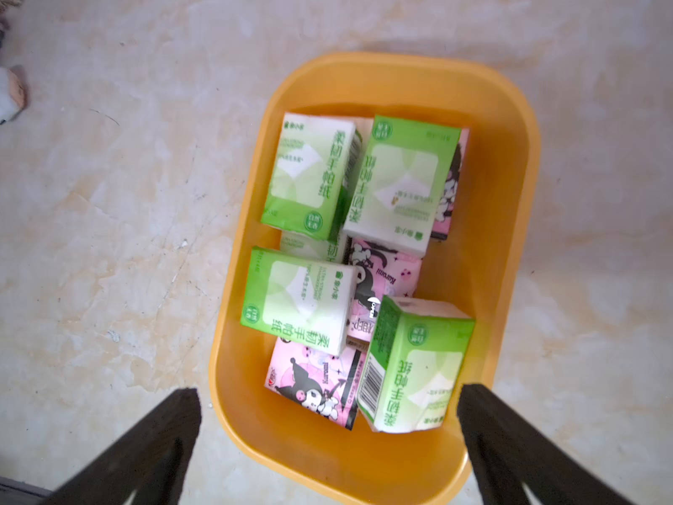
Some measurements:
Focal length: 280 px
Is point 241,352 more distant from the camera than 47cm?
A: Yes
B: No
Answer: B: No
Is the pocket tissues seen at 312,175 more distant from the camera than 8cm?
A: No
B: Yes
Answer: B: Yes
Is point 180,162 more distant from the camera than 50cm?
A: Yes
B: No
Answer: B: No
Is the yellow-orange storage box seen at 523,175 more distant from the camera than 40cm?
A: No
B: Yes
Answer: A: No
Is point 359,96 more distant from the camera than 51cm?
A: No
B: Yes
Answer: A: No
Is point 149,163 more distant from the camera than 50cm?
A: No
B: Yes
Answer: A: No
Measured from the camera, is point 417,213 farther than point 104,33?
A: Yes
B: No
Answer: B: No
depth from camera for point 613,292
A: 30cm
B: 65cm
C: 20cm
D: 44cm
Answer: C: 20cm
